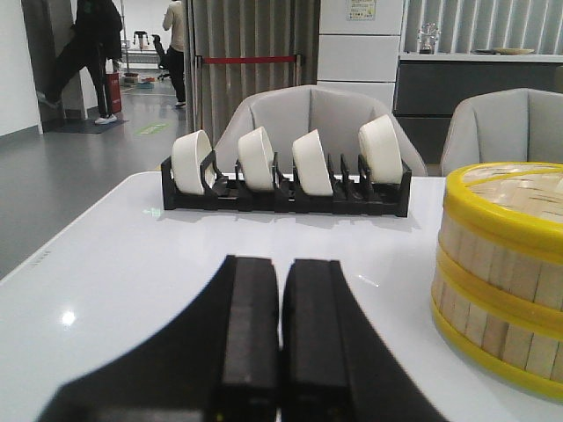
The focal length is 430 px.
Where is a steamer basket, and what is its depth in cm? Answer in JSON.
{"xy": [497, 286], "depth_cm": 35.5}
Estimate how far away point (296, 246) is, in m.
0.598
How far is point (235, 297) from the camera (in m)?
0.100
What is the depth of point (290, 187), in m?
0.759
